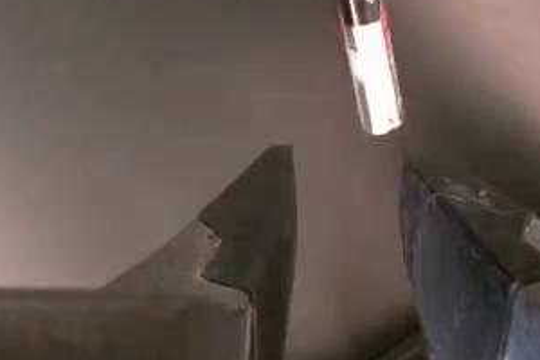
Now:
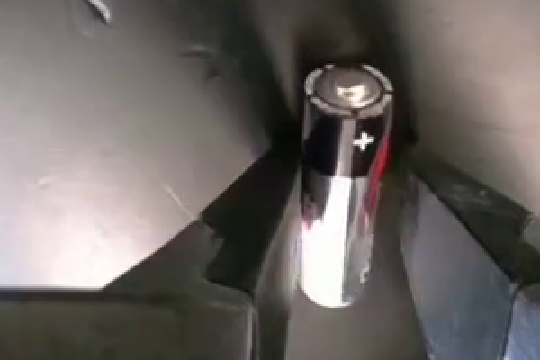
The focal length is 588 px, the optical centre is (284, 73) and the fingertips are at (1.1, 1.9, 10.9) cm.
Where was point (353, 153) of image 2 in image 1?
[366, 6]
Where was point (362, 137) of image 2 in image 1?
out of view
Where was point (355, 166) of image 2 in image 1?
[369, 14]
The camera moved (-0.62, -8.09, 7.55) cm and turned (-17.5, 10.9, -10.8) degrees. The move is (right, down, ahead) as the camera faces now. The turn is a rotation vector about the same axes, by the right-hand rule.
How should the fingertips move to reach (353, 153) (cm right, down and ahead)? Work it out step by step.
Same point in image 1: (366, 6)
Lens distortion: small
Corrected for the turn = (366, 6) rotated by (17.5, -10.9, 10.8) degrees = (285, -179)
Disparity in y = -179 − 153 = -332 px
Pixels from centre = -179 − 73 = -252 px
Depth = (focal length × move down − pixels from centre × move ahead) / disparity = (588 × (-8.09) − (-252) × 7.55) / (-332) = (-4756.92 − (-1902.6)) / (-332) = -2854.32 / (-332) = 8.6 cm
Right of the camera = (x − centre x) × depth / focal length = (353 − 284) × 8.6 / 588 = 1.0 cm
Down from the camera = (y − centre y) × depth / focal length = (153 − 73) × 8.6 / 588 = 1.2 cm
Offset = (right, down, depth) − fingertips = (1.0, 1.2, 8.6) − (1.1, 1.9, 10.9) = (-0.1, -0.7, -2.3) cm
Between the fingers? maybe
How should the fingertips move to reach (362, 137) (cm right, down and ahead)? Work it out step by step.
Same point in image 1: out of view, so can't triangulate
Estimated depth ≈ 9.3 cm
Right of the camera = (x − centre x) × depth / focal length = (362 − 284) × 9.3 / 588 = 1.2 cm
Down from the camera = (y − centre y) × depth / focal length = (137 − 73) × 9.3 / 588 = 1.0 cm
Offset = (right, down, depth) − fingertips = (1.2, 1.0, 9.3) − (1.1, 1.9, 10.9) = (0.1, -0.9, -1.6) cm
Between the fingers? maybe
